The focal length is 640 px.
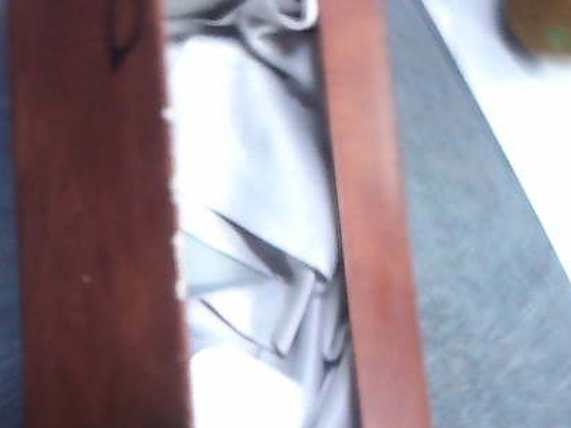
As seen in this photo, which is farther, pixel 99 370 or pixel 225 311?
pixel 225 311

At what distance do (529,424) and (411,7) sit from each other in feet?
0.47

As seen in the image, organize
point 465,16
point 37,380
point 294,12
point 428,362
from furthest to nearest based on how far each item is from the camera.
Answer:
point 465,16 → point 428,362 → point 294,12 → point 37,380

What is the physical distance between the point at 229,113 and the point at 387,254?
0.05m

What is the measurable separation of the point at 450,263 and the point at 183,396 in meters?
0.13

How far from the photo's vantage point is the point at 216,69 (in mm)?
150

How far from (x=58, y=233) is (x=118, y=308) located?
0.03 metres

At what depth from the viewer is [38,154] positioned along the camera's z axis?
0.13m

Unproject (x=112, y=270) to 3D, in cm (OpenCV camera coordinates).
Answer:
(-2.9, 1.0, 10.7)

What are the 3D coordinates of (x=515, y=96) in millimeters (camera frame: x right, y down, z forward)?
(99, -50, 292)

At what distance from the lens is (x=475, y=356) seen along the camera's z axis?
0.654ft

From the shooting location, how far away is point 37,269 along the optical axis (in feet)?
0.43

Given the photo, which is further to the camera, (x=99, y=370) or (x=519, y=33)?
(x=519, y=33)

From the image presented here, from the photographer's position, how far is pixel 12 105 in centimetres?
14.3

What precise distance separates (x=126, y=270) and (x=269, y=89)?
0.208 feet

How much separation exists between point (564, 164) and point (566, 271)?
86 millimetres

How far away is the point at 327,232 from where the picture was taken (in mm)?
142

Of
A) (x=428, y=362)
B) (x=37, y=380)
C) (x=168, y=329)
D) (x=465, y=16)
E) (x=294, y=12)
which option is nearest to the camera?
(x=168, y=329)

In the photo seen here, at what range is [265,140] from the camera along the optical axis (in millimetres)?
146

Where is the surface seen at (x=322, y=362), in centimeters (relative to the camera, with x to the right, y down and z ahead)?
(0.8, 3.2, 13.7)

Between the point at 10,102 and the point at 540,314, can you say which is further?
the point at 540,314

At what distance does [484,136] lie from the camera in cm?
23.0

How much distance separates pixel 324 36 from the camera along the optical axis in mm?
152
